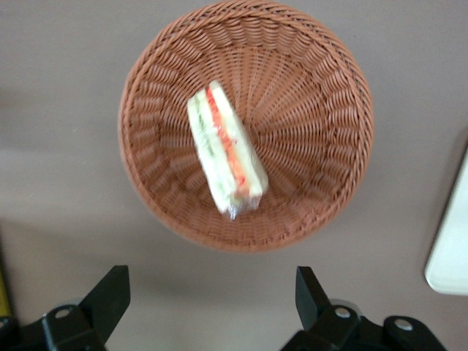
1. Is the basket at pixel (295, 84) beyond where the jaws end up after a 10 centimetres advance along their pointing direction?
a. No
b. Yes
b. Yes
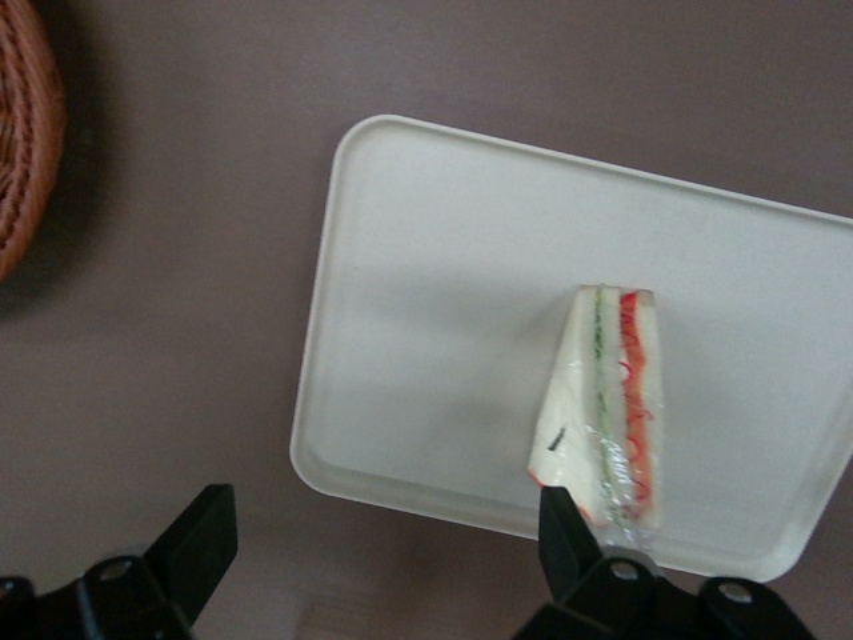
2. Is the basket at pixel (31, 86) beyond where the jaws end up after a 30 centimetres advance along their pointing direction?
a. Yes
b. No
b. No
